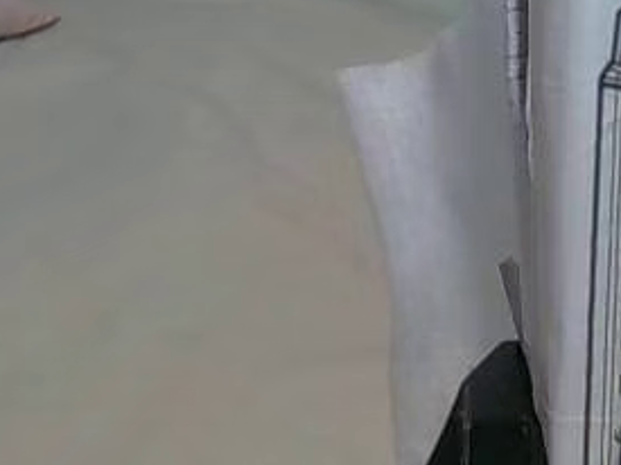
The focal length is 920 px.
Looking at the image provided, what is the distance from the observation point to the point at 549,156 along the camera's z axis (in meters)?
0.076

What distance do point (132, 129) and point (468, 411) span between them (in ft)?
2.482

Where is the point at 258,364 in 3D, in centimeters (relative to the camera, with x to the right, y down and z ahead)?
(-2.9, 7.9, 55.9)

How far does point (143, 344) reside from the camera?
57.8cm

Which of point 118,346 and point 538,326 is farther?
point 118,346

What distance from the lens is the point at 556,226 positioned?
2.93 inches

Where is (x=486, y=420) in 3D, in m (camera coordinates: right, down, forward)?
(0.015, 0.016, 0.076)

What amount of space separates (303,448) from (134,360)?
12.4 cm

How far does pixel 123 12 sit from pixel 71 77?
0.113 metres

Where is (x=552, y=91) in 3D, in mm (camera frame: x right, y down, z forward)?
(21, -12, 77)

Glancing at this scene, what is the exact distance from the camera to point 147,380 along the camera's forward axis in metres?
0.554

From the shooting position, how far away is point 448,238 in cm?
12.7

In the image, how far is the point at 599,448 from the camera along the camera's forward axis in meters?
0.073

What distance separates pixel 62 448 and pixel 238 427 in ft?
0.304

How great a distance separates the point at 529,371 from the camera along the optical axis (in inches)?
3.08

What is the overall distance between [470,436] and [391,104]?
70mm

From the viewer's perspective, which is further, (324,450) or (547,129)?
(324,450)

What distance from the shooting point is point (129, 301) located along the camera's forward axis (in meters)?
0.610

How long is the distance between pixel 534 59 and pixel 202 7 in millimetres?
906

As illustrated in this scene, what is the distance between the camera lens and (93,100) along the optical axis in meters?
0.847
